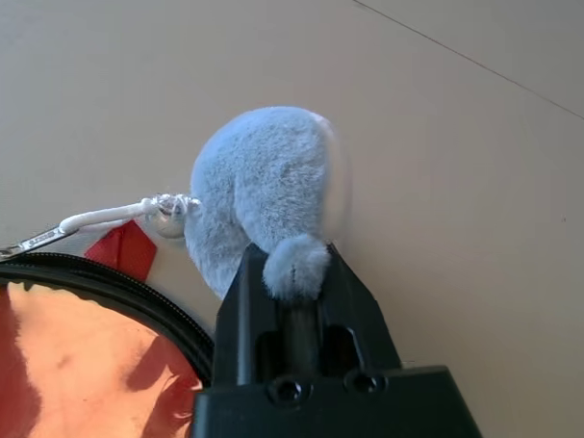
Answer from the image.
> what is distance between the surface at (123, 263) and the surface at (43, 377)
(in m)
Close to 0.054 m.
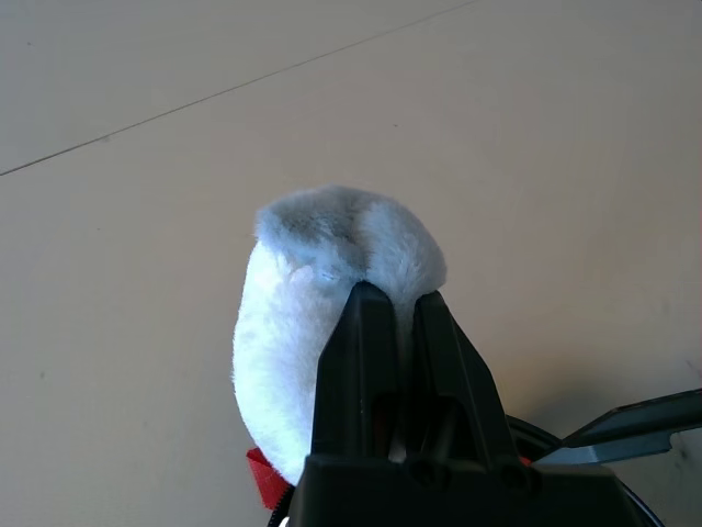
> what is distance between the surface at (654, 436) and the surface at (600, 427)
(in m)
Close to 0.019 m.
